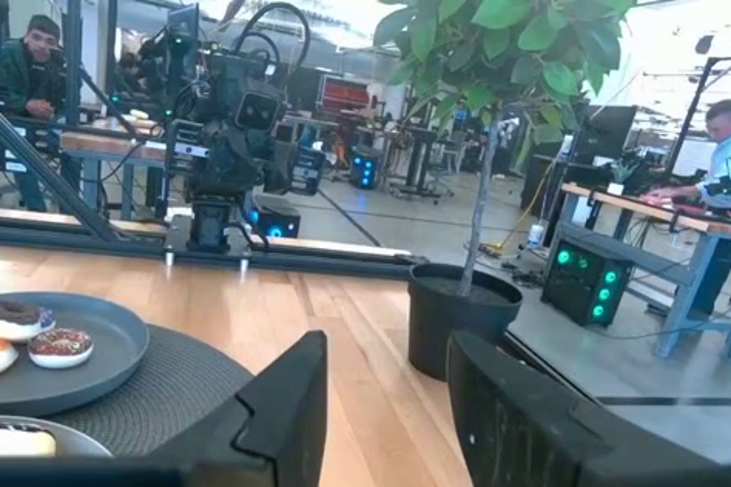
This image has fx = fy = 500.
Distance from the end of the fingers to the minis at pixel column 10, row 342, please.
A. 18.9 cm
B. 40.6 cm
B
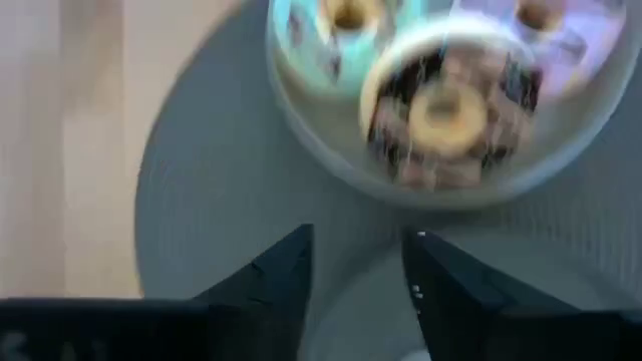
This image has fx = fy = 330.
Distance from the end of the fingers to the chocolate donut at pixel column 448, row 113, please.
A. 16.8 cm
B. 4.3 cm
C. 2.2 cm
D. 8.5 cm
D
